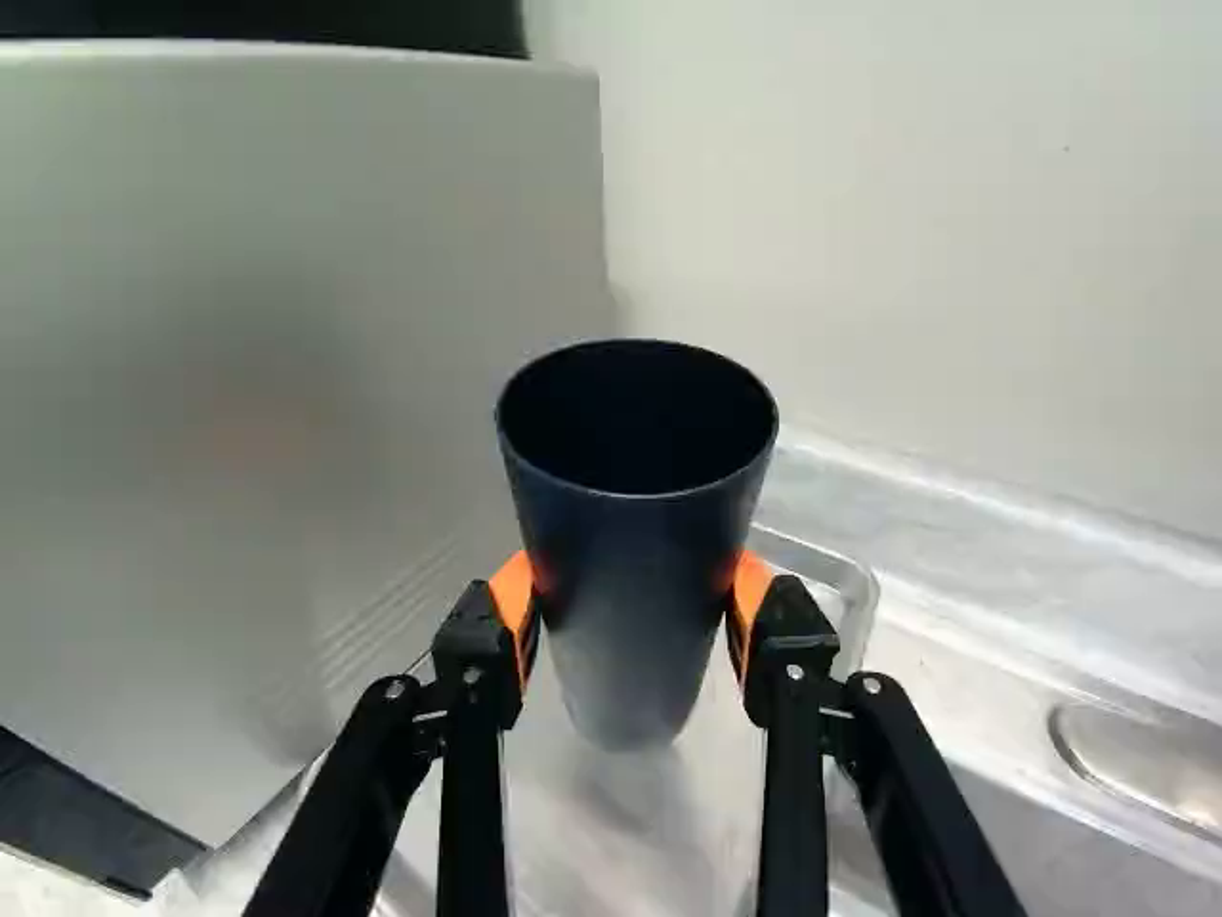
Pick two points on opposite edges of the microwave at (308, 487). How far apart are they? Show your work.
Actual span: about 31.6 cm
Edges: (308, 46), (308, 763)
Span in the image = 763 - 46 = 717 px
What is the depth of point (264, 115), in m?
0.145
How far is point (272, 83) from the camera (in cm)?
14.4
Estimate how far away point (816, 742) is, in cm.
10.5
